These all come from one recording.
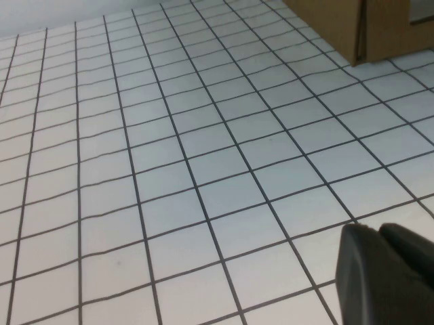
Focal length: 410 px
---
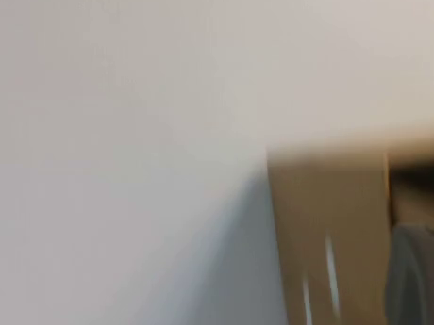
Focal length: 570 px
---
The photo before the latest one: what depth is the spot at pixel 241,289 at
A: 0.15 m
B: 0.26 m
B
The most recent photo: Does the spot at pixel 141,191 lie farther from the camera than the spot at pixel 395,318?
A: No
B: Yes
B
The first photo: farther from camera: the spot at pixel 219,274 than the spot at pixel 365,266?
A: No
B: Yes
B
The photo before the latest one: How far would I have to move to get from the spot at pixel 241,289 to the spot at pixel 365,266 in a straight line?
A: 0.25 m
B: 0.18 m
B
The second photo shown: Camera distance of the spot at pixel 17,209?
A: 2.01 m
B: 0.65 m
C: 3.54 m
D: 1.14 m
B
